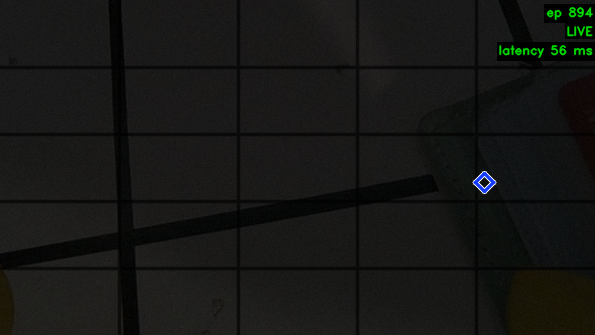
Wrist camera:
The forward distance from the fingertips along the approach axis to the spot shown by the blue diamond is 1.5 cm.
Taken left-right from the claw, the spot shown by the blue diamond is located 4.5 cm to the right.
